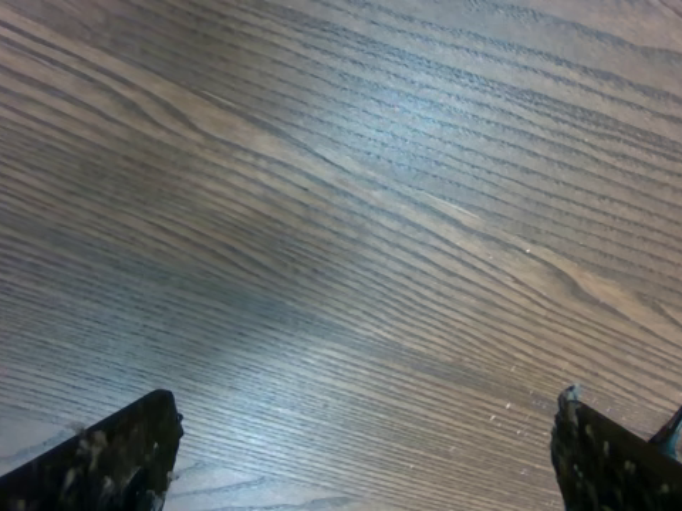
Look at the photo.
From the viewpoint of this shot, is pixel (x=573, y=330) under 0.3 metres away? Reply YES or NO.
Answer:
YES
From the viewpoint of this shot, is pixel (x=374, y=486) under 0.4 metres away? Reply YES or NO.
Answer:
YES
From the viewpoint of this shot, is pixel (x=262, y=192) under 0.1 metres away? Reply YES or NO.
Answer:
NO
